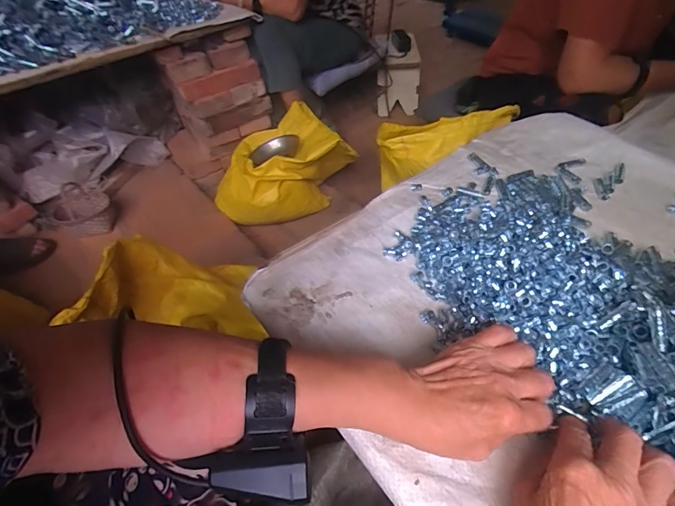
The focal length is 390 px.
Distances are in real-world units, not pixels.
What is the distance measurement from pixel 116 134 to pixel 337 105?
843 mm

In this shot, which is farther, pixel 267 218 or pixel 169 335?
pixel 267 218

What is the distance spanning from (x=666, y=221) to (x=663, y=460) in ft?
1.21

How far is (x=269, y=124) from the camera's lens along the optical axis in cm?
139.1

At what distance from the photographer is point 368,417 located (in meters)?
0.29

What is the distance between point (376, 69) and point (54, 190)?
126.0cm

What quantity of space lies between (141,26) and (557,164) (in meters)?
1.13

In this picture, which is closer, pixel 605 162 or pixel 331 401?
pixel 331 401

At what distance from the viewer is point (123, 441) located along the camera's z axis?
0.27 metres

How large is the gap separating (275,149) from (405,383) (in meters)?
1.12

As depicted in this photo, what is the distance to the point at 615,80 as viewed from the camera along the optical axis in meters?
0.81

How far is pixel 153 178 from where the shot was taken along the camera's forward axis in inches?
55.63

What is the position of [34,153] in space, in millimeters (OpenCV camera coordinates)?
(-969, -320, 1245)

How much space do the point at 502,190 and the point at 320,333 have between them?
34.1 centimetres

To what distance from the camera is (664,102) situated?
0.81 meters

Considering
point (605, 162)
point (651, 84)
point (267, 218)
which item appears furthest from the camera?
point (267, 218)

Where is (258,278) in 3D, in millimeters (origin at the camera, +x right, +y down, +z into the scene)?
(-92, 29, 454)

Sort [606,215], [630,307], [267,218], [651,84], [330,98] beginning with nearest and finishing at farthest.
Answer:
[630,307], [606,215], [651,84], [267,218], [330,98]

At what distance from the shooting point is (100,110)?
1.35m

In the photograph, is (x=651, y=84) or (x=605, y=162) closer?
(x=605, y=162)

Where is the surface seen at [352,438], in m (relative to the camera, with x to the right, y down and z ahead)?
(0.013, 0.160, 0.335)

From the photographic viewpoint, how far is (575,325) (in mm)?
376

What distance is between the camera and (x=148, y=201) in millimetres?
1386
